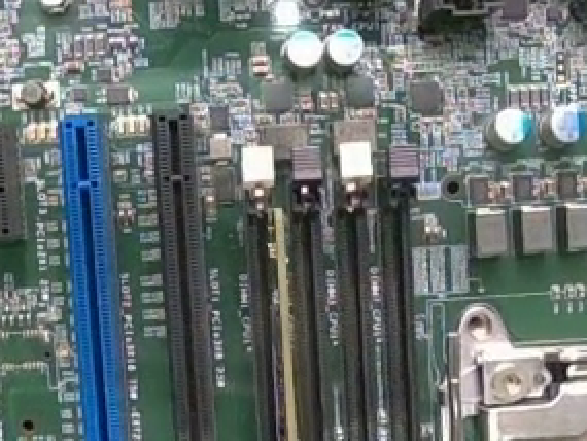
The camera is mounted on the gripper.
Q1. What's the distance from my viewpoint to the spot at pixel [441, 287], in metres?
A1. 0.19

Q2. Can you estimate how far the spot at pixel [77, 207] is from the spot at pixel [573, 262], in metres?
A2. 0.11

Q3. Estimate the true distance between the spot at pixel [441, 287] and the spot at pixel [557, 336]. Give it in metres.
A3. 0.03

